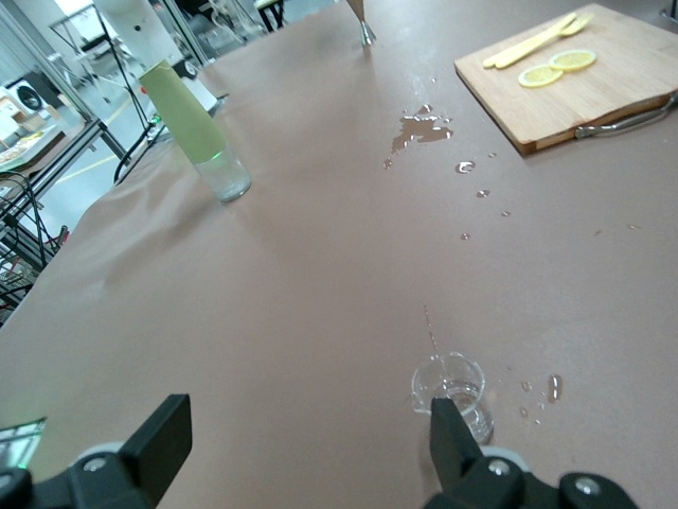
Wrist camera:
Question: Say whether the cup at <448, 375> is left of the gripper.
Answer: No.

